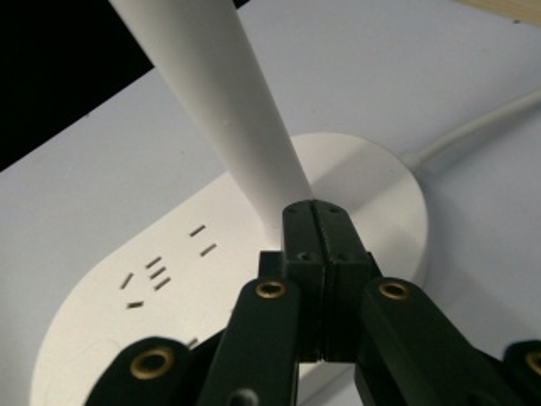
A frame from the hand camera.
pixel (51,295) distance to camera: 21.5 cm
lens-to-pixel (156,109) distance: 28.5 cm
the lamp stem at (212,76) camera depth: 8.3 cm
